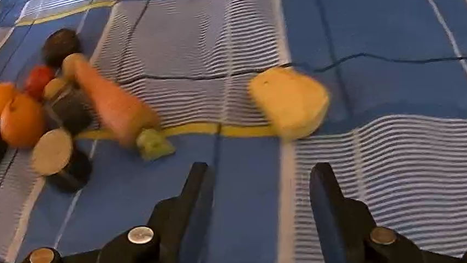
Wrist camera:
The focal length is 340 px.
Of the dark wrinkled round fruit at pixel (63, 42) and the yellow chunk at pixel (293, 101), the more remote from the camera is the dark wrinkled round fruit.
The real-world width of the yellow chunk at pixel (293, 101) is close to 4 cm.
